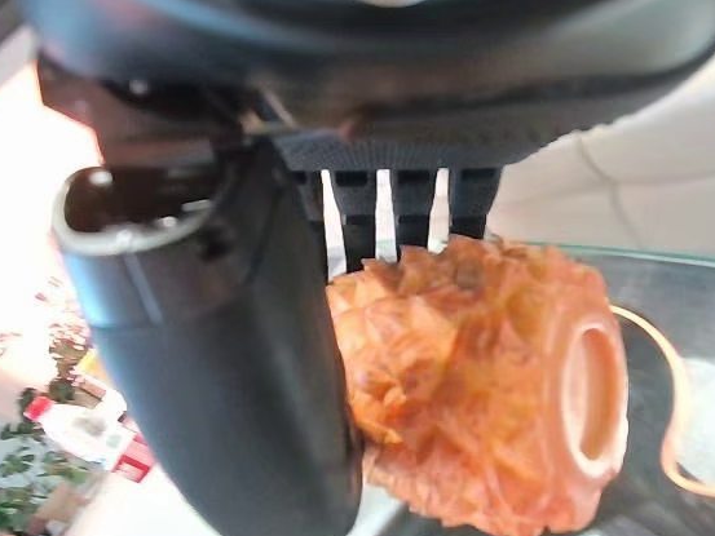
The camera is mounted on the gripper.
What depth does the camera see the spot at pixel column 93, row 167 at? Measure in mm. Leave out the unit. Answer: 57
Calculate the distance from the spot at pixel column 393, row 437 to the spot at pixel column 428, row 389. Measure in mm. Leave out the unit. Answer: 15
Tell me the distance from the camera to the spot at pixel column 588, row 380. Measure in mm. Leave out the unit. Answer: 100
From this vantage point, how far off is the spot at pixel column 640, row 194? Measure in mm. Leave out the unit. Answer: 505
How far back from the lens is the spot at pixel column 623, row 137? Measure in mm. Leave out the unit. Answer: 466
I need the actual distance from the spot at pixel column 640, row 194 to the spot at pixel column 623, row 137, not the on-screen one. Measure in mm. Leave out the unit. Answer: 89
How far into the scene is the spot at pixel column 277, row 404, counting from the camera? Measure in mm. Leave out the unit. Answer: 66
